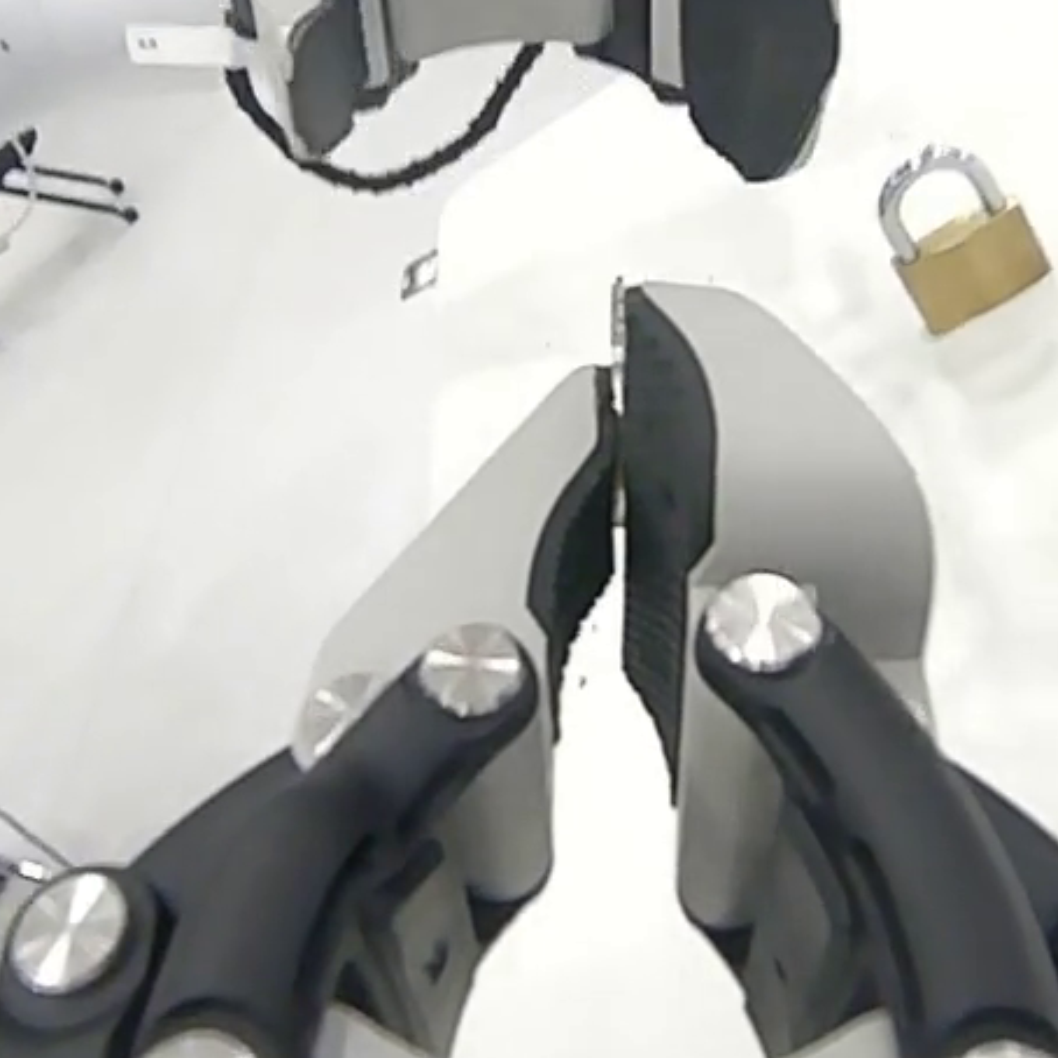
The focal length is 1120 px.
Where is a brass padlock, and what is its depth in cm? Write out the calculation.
Location: (984, 252)
Opposite edges: (895, 263), (1010, 203)
Span in the image = √((1010 − 895)² + (263 − 203)²) = 130 px
Physical span ≈ 4.0 cm
Distance from the camera = focal length × physical span / span in the image = 1120 × 4.0 / 130 = 34.5 cm
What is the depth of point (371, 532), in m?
2.004
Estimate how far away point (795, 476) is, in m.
0.097
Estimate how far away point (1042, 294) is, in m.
0.360
